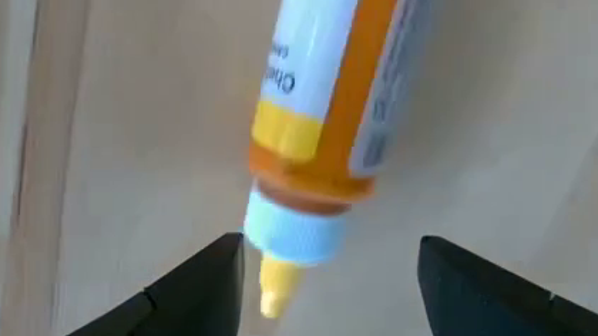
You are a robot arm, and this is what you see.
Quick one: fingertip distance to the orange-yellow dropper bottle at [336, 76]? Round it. About 4 centimetres.
